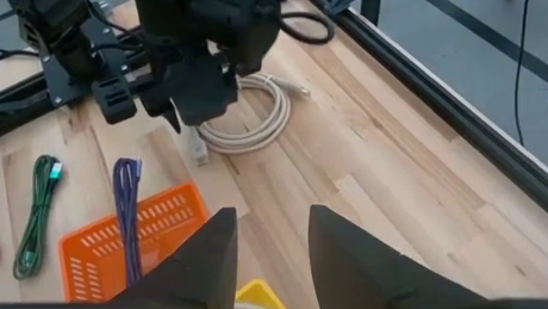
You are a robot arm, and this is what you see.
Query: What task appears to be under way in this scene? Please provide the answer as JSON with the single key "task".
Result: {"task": "sorting cables into containers"}
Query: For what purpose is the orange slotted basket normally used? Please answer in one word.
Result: Storage
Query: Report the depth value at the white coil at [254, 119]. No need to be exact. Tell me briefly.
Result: 51 cm from the camera.
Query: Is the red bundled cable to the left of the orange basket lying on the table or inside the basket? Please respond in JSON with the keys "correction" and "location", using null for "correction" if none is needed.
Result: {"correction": "The bundled cable to the left of the orange basket is green, not red.", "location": "on the table"}
